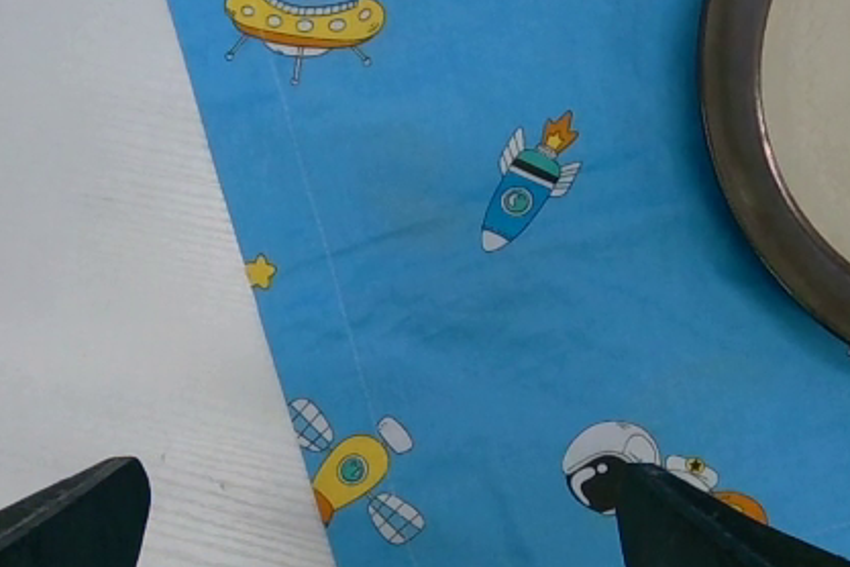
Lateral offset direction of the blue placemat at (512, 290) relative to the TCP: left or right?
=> right
